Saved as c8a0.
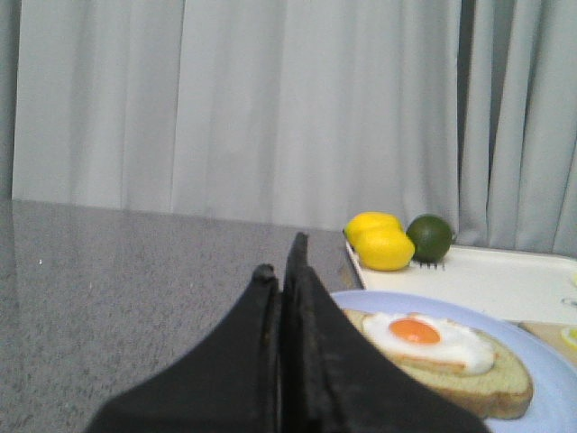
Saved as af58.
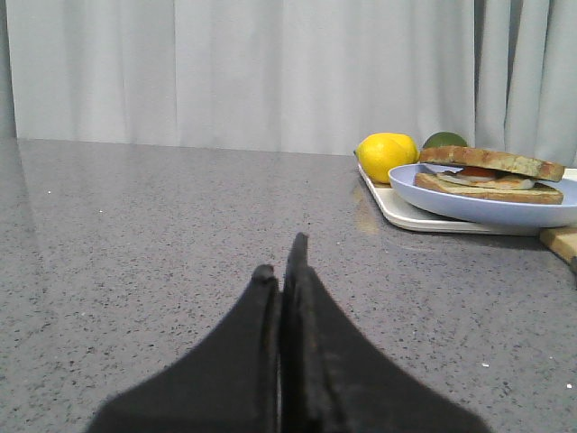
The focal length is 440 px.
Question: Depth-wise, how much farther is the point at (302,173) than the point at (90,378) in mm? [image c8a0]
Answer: Around 476mm

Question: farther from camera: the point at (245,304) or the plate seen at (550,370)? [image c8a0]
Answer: The plate seen at (550,370)

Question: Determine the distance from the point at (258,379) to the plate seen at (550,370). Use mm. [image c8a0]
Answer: Around 373mm

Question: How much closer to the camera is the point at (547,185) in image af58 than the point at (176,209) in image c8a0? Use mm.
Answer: 282mm

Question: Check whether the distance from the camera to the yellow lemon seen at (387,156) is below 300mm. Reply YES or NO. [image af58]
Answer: NO

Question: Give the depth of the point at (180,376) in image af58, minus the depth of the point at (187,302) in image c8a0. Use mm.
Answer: -391mm

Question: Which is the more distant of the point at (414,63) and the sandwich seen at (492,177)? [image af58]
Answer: The point at (414,63)

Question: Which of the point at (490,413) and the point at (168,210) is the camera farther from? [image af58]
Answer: The point at (168,210)

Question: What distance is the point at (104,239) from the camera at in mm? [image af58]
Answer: Around 409mm

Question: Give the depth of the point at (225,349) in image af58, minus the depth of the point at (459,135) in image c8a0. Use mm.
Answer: -698mm

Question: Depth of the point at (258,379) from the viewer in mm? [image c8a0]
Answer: Around 66mm

